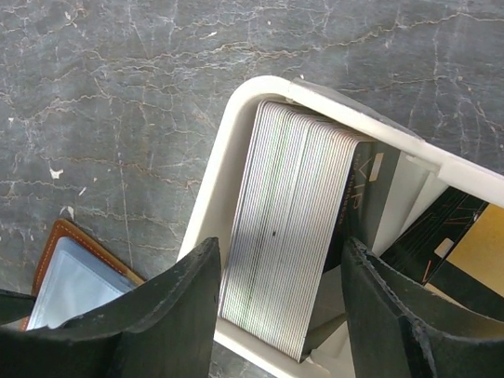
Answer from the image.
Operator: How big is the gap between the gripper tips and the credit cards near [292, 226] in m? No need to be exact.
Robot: around 0.02 m
